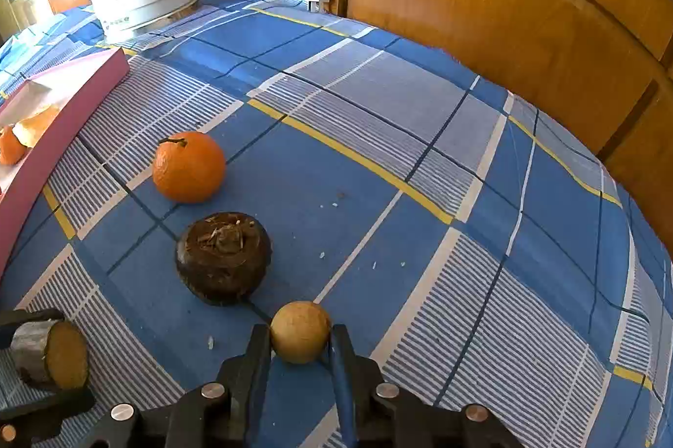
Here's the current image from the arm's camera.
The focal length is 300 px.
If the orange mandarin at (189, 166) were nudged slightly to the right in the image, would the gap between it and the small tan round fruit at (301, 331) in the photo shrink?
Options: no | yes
yes
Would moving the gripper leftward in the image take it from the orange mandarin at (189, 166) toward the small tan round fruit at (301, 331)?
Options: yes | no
no
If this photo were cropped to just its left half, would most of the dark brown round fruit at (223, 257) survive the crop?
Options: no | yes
yes
